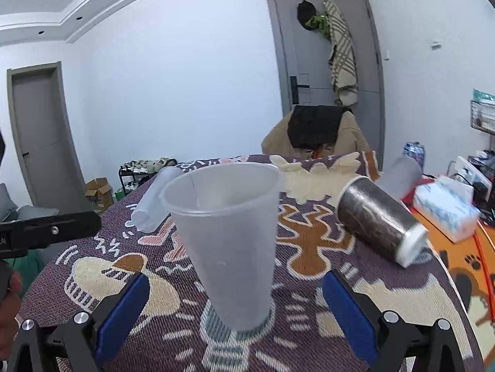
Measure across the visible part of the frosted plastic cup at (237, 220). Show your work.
Real size: about 12.1 cm
Endpoints: (211, 165), (271, 290)
Size in the image = sqrt((271 - 211)^2 + (290 - 165)^2) = 139 px
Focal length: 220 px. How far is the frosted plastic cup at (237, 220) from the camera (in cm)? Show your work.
Distance from the camera = focal length * real size / size in the image = 220 * 12.1 / 139 = 19.2 cm
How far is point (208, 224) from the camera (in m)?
0.127
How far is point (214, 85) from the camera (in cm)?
168.7
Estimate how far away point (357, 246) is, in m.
0.291
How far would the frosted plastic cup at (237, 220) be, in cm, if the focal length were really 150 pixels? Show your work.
Distance from the camera = focal length * real size / size in the image = 150 * 12.1 / 139 = 13.1 cm
